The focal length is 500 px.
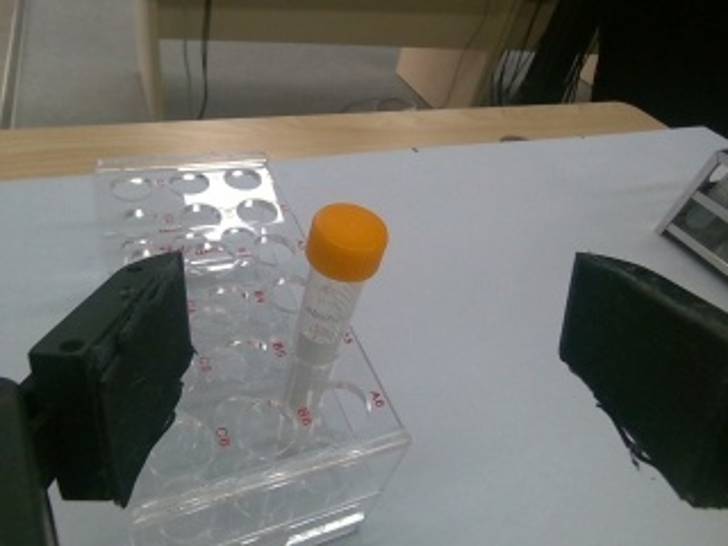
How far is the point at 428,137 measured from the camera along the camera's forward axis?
19.23 inches

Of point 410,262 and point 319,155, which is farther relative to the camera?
point 319,155

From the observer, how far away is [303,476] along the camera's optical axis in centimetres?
13.4

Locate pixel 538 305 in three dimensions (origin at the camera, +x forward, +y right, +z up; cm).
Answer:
(31.1, 10.6, -2.0)

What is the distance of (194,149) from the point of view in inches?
15.36

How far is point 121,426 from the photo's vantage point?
0.067 meters

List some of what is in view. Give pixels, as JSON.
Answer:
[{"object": "clear rack", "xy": [233, 342]}]

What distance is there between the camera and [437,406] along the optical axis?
0.242m

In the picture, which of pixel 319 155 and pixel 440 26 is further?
pixel 440 26

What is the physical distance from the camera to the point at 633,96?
4.434ft

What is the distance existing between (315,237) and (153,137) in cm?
32.2

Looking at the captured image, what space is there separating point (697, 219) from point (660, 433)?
365 millimetres

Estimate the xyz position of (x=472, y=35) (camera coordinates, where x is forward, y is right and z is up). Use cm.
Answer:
(166.7, 35.5, 79.0)

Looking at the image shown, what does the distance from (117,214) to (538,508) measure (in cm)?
21.4

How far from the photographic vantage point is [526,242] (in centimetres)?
35.7

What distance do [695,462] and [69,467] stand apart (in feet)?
0.286

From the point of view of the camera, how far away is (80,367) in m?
0.060

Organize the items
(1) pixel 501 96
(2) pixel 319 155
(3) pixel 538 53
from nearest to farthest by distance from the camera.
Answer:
(2) pixel 319 155 → (3) pixel 538 53 → (1) pixel 501 96
